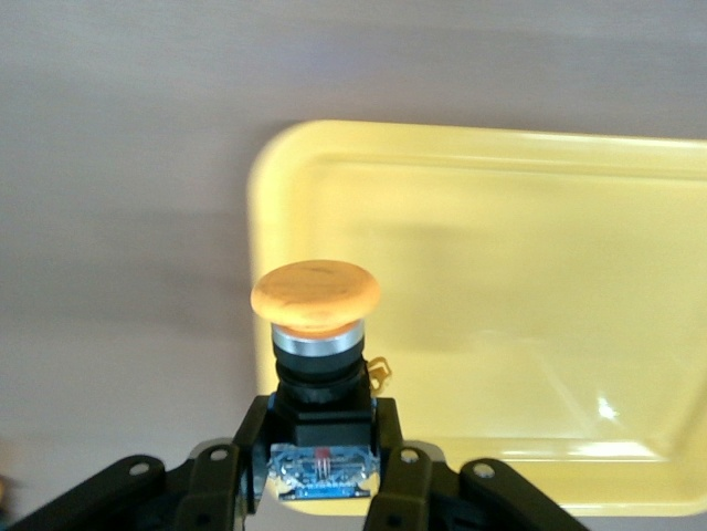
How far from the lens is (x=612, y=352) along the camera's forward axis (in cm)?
28.1

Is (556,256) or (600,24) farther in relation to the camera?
(556,256)

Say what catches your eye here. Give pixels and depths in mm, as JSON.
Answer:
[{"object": "tray", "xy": [509, 332], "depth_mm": 271}]

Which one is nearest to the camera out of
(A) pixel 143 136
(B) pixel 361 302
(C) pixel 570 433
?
(B) pixel 361 302

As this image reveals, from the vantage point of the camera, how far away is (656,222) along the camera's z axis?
0.797ft

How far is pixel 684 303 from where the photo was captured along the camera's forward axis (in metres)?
0.266

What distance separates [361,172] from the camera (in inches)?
8.84

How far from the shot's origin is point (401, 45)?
7.93 inches

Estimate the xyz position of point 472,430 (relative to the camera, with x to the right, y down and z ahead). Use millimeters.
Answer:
(83, 118, 306)

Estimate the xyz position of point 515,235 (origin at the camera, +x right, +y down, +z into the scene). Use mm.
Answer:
(91, -18, 243)

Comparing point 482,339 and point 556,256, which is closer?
point 556,256

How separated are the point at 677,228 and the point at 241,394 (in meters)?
0.288

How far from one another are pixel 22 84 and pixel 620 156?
0.286 meters

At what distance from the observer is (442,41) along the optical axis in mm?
201

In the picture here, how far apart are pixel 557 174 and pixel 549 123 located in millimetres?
28

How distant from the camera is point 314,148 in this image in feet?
0.625

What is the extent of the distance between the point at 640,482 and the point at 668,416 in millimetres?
55

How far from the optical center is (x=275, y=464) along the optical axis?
13.7cm
